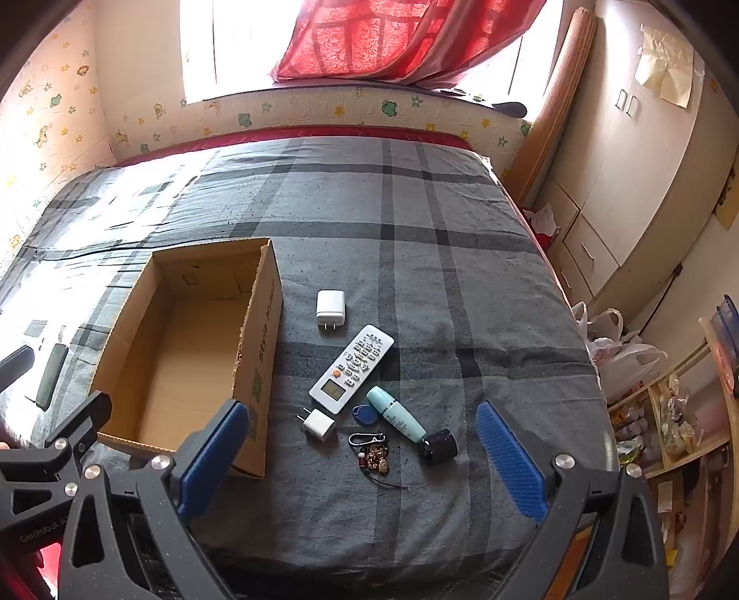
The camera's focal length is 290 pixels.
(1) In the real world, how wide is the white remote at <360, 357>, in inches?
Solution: 2 in
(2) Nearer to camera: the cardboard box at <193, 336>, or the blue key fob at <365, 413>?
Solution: the blue key fob
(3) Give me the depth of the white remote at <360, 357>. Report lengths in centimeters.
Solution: 38 cm
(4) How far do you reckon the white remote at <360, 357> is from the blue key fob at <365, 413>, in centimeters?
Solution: 8 cm
